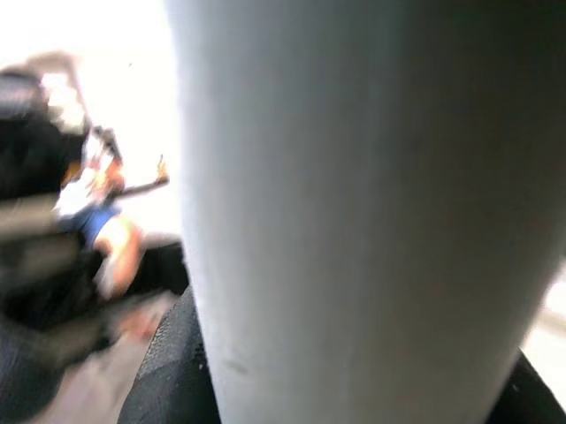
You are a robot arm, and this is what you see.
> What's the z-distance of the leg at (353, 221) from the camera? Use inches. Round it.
2 inches
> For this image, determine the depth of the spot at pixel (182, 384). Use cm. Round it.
6 centimetres
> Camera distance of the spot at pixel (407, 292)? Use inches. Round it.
2 inches
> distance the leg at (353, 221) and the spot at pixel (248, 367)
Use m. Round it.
0.03 metres
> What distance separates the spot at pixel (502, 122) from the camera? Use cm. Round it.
4 centimetres
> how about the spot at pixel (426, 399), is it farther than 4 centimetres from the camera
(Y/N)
Y
